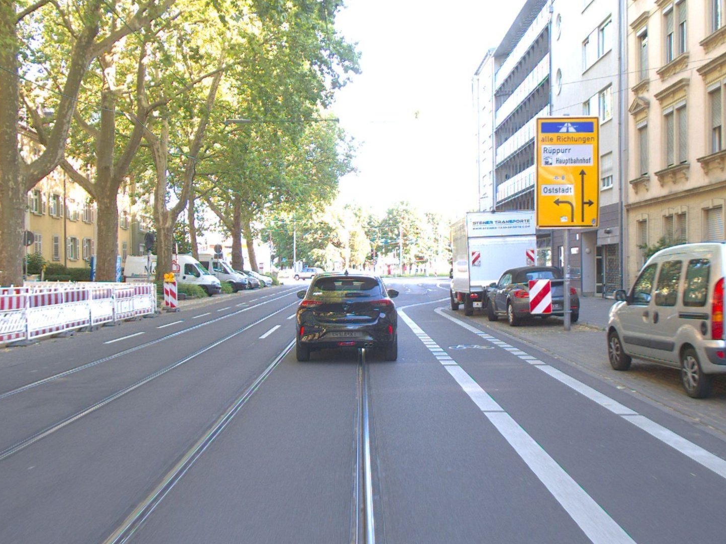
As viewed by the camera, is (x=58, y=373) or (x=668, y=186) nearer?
(x=58, y=373)

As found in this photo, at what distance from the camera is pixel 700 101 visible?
82.4 feet

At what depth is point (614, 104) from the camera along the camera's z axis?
110 feet

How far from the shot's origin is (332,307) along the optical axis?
12905 millimetres

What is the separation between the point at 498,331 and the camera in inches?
761

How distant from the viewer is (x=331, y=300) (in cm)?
1290

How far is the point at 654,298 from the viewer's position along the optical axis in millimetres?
10752

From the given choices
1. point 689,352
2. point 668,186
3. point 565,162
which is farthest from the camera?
point 668,186

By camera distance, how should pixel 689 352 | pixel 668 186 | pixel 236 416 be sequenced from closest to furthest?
pixel 236 416
pixel 689 352
pixel 668 186

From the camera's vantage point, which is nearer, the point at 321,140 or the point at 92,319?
the point at 92,319

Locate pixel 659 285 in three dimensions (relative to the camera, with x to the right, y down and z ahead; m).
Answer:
(3.95, 0.17, 10.75)

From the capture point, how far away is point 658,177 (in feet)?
93.1

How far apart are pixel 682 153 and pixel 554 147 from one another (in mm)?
10121

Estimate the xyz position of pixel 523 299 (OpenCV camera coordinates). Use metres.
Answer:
(4.13, 0.67, 20.80)

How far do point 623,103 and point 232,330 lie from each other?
64.5 feet

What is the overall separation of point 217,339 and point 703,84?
55.2 feet

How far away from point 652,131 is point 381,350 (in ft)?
65.3

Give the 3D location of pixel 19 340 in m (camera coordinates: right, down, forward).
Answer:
(-7.32, 1.39, 17.57)

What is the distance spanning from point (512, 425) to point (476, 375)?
3521 millimetres

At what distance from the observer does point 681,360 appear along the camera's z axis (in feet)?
33.3

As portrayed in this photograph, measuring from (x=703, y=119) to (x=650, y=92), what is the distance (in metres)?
4.85

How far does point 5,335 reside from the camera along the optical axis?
55.2 ft

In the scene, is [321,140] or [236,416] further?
[321,140]
